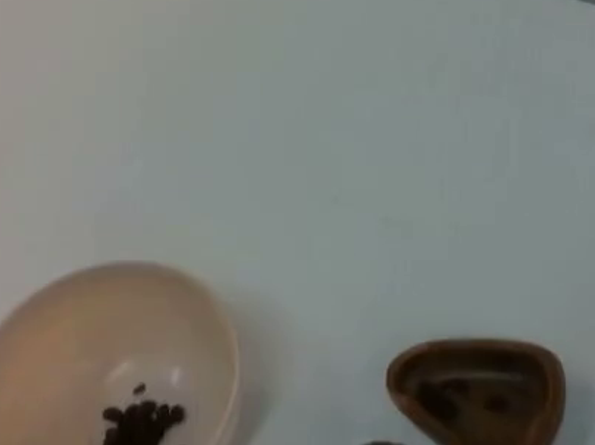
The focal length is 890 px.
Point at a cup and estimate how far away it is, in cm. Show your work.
Position in the image: (478, 403)
Opposite edges: (396, 404), (565, 411)
Apparent size = √((565 − 396)² + (411 − 404)²) = 169 px
Physical size ≈ 8.6 cm
Depth = focal length × physical size / apparent size = 890 × 8.6 / 169 = 45.3 cm
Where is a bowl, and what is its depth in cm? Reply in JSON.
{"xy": [97, 391], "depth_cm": 51.7}
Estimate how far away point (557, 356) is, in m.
0.499
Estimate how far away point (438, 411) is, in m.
0.475
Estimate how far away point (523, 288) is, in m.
0.525
